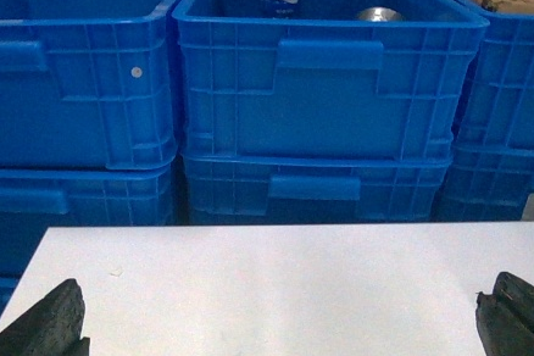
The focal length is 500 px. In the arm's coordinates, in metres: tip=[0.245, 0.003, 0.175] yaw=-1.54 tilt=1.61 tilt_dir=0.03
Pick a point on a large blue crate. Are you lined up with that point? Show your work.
Large blue crate: at (322, 83)
Spot straight below the gripper: below the picture
Error right in the picture ≈ 0.075 m
Error up in the picture ≈ 0.420 m
Picture right, in the arm's axes = (cos(yaw), sin(yaw)) = (cos(-1.54), sin(-1.54)) = (0.031, -1.000)
Picture up, in the arm's axes = (-sin(yaw), cos(yaw)) = (1.000, 0.031)
Move = error right × picture right + error up × picture up = 0.075 × (0.031, -1.000) + 0.420 × (1.000, 0.031) = (0.422, -0.062) m
Target = tip + move = (0.245, 0.003) + (0.422, -0.062) = (0.667, -0.059) m
Length of the move = √(0.422² + (-0.062)²) = 0.427 m
Lined up (within 0.02 m)? 0.427 ≥ 0.02, so no
